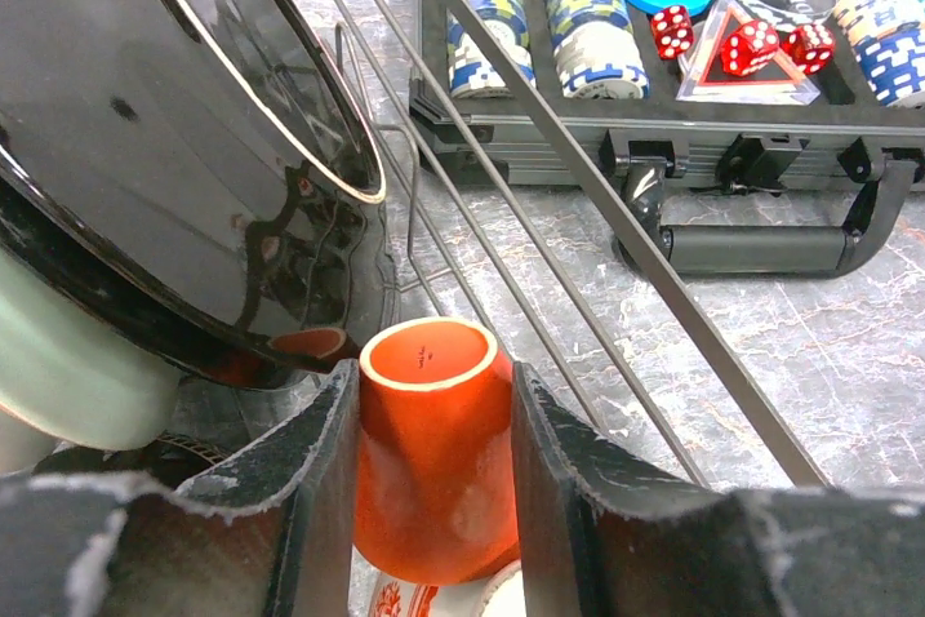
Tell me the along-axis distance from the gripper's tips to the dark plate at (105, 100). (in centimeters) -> ~2.7 centimeters
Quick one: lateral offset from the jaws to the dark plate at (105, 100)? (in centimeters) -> left by 7.2 centimeters
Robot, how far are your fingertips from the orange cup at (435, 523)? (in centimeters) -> ~3.7 centimeters
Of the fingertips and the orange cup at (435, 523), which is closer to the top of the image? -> the fingertips
